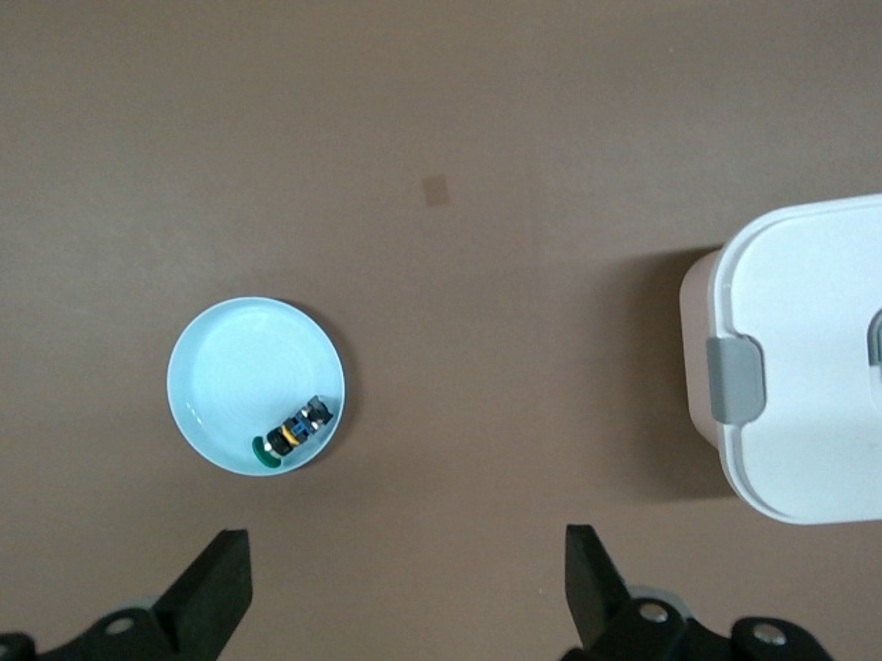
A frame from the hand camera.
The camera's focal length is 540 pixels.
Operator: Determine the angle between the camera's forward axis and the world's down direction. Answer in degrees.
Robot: 5°.
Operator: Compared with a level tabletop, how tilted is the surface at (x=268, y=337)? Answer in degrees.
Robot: 1°.
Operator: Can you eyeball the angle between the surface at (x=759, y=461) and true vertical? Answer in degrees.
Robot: 87°.
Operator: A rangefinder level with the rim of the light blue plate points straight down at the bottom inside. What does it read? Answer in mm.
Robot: 16 mm.
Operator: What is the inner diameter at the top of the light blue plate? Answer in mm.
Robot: 172 mm.
